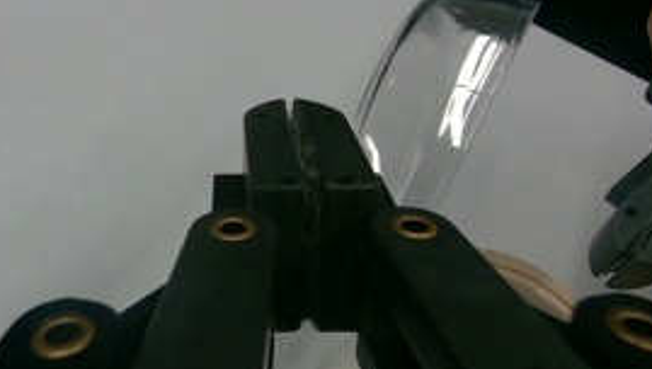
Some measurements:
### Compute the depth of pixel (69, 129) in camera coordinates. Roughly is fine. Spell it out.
Twenty-seven centimetres

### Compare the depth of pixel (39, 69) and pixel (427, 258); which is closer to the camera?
Pixel (427, 258)

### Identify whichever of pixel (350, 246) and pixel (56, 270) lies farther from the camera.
Pixel (56, 270)

